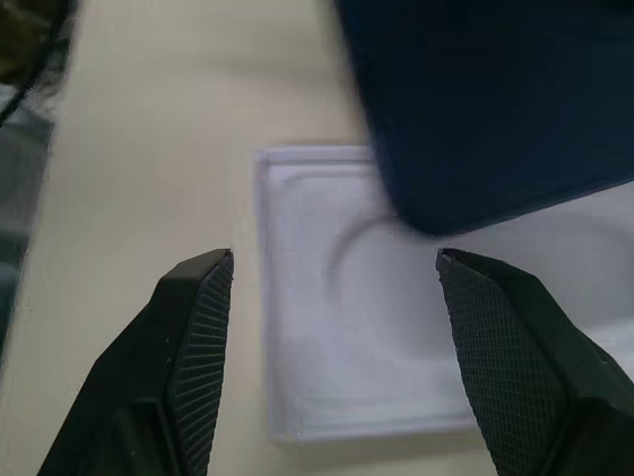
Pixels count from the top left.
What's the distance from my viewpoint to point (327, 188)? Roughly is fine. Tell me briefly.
Looking through the camera, point (327, 188) is about 0.16 m away.
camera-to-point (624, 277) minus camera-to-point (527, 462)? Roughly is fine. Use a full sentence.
The additional distance from the camera to point (624, 277), beyond point (527, 462), is 0.08 m.
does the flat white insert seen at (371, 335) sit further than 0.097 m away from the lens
Yep.
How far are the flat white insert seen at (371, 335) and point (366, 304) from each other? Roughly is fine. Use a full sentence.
In the real scene, the flat white insert seen at (371, 335) and point (366, 304) are separated by 0.01 m, point to point.
